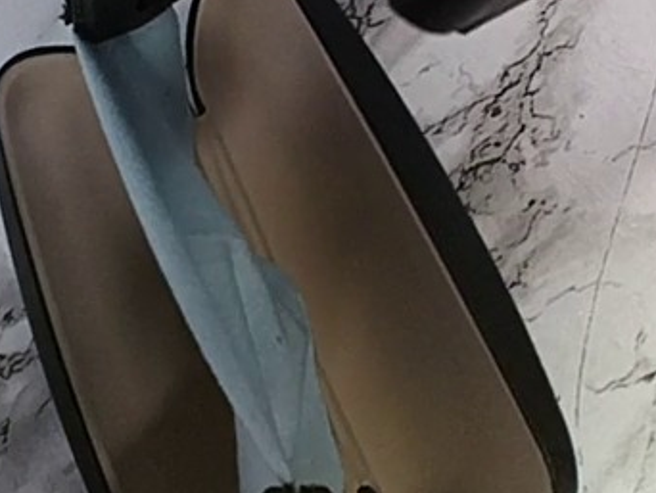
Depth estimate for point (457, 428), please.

The camera is 11.9 cm from point (457, 428).

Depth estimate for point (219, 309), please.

The camera is 11.2 cm from point (219, 309).

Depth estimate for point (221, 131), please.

The camera is 17.4 cm from point (221, 131).

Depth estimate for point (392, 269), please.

The camera is 12.5 cm from point (392, 269).

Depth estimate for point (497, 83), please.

The camera is 17.2 cm from point (497, 83).

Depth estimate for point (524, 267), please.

The camera is 16.0 cm from point (524, 267).

